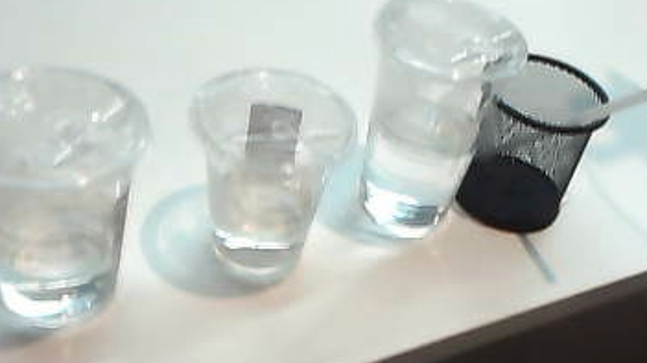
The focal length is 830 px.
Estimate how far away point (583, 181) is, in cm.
66.6
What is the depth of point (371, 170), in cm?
54.6
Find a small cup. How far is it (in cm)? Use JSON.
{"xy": [45, 142], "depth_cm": 40.3}
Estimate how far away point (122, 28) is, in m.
0.699
